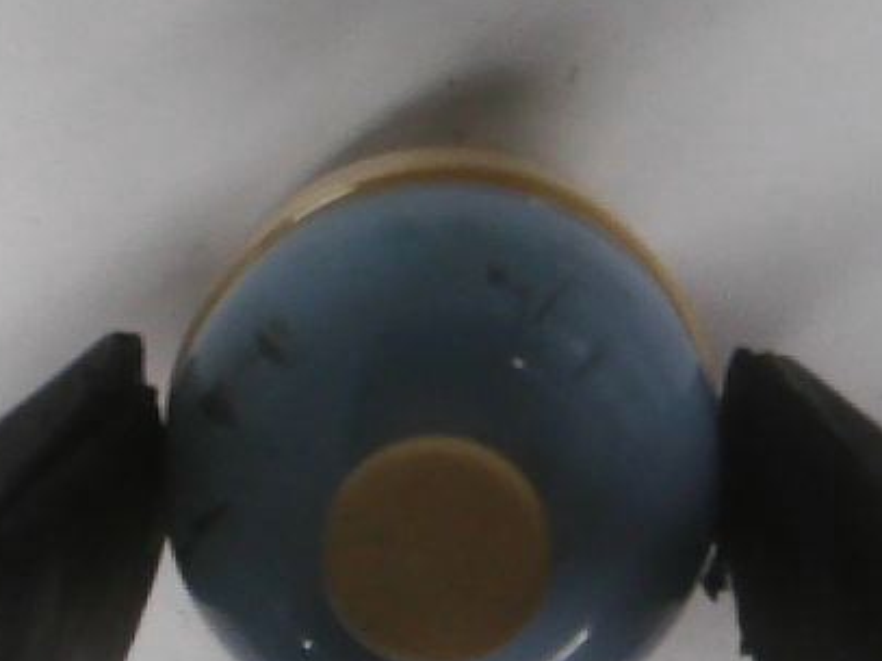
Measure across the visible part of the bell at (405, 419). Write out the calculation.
True size ≈ 5.5 cm
Endpoints: (223, 277), (665, 623)
Size in the image = √((665 − 223)² + (623 − 277)²) = 561 px
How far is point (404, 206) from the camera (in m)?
0.104
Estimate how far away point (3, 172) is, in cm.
15.5
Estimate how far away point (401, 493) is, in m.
0.091
